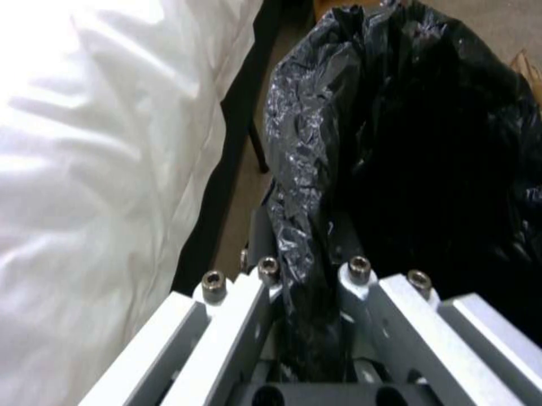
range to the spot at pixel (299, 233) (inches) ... 3.9
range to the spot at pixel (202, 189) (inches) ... 15.9
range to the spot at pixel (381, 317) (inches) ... 3.3
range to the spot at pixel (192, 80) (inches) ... 13.9
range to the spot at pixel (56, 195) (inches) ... 8.7
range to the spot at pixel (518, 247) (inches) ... 7.3
